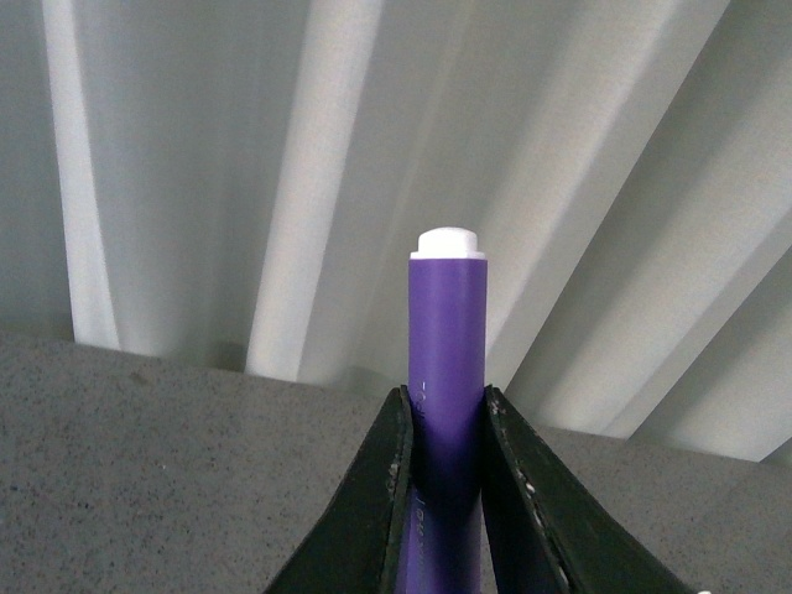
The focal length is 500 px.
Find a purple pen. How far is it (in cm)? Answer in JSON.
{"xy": [441, 551], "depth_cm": 8.9}
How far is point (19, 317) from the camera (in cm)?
41.9
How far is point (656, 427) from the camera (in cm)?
53.0
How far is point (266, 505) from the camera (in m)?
0.332
